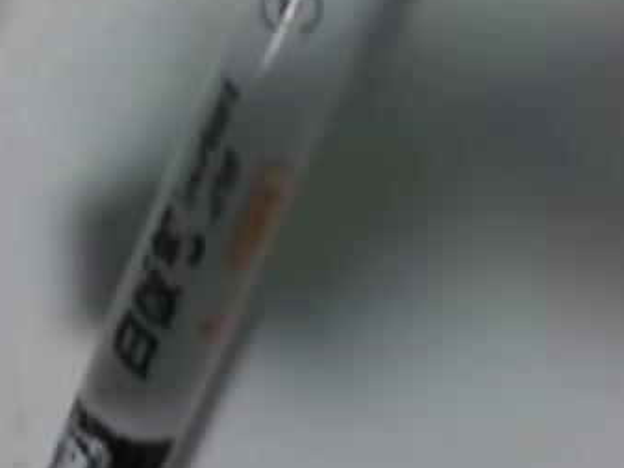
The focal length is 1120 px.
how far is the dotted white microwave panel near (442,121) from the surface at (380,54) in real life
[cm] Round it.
not in frame
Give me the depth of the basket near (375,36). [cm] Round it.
no basket in this image
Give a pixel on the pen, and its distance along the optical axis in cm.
(236,208), 13 cm
